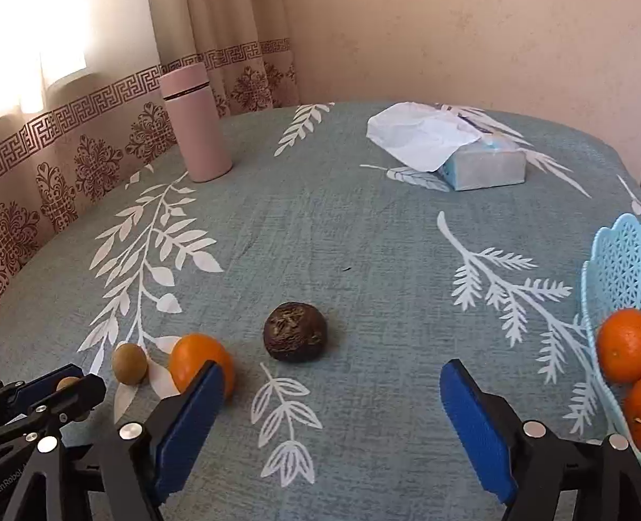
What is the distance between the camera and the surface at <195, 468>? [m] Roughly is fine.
0.14 m
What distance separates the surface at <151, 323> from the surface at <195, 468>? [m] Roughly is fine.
0.12 m
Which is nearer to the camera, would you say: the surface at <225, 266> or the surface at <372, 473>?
The surface at <372, 473>
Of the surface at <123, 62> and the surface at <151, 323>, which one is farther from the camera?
The surface at <123, 62>
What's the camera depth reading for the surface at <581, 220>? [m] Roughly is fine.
0.24 m
